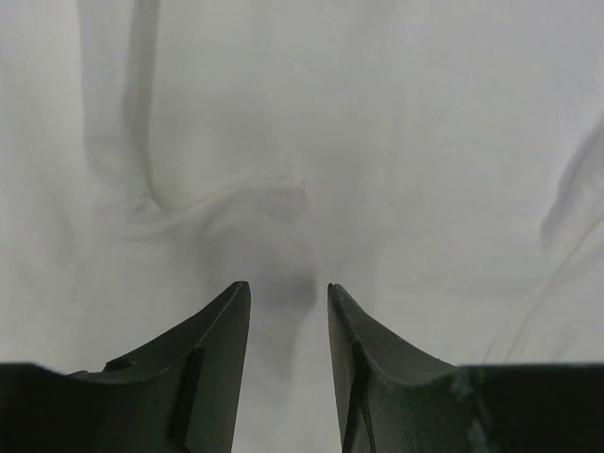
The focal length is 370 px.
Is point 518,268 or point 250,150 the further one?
point 518,268

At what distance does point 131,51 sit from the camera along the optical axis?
0.14 meters

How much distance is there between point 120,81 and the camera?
5.78 inches

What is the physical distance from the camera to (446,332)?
0.20 metres

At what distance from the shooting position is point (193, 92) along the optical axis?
15.2 cm

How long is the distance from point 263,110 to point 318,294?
0.298 feet

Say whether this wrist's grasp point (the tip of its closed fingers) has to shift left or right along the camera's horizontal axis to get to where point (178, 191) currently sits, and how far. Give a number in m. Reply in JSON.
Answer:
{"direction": "left", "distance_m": 0.048}

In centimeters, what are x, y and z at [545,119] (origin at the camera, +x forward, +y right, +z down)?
(18.0, 11.8, -5.5)

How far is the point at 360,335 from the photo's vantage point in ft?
0.30

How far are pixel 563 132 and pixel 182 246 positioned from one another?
0.641 ft

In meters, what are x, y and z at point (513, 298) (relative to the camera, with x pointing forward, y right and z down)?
(0.203, 0.115, 0.038)

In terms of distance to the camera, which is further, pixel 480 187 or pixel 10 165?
pixel 480 187

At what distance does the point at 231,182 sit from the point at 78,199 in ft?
0.21

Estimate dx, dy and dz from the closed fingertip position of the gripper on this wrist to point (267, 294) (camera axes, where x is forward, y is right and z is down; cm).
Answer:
(3.1, -1.2, 0.7)

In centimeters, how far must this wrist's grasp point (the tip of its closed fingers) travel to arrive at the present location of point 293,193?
4.6

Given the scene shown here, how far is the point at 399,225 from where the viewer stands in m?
0.18

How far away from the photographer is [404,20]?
0.521 feet

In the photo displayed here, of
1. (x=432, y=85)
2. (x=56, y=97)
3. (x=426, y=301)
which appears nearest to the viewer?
(x=56, y=97)

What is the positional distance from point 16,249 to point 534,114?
246mm

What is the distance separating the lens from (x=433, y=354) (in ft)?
0.67

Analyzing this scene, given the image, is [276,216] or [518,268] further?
[518,268]

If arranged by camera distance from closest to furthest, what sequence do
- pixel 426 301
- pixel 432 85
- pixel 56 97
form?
pixel 56 97, pixel 432 85, pixel 426 301

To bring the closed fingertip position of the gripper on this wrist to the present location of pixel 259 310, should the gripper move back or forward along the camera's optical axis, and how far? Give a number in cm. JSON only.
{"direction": "forward", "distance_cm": 3.2}

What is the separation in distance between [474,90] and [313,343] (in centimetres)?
14.6

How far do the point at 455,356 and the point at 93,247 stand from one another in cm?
19.4

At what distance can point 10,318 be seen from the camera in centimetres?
16.2

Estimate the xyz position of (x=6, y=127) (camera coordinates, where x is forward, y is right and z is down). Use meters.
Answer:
(0.144, -0.120, -0.040)
